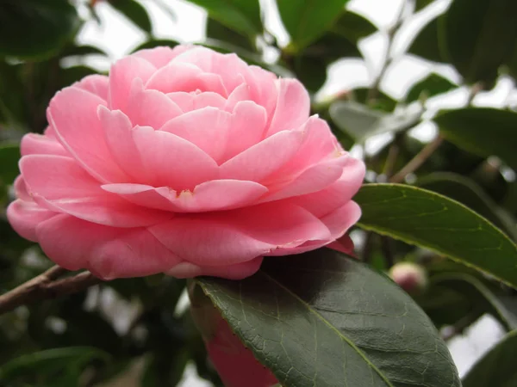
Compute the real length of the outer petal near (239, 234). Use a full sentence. The true length of the outer petal near (239, 234), not its pixel size, is 41 mm.
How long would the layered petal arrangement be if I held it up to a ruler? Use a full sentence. Based on the photo, the length of the layered petal arrangement is estimated at 90 mm.
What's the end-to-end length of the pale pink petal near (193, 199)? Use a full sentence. Lengthwise, the pale pink petal near (193, 199) comes in at around 40 mm.
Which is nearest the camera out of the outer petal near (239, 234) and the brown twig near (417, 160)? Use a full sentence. Of the brown twig near (417, 160) and the outer petal near (239, 234), the one nearer the lens is the outer petal.
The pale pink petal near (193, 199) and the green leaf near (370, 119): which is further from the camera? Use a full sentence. Checking the pale pink petal near (193, 199) against the green leaf near (370, 119), the farther from the camera turns out to be the green leaf.
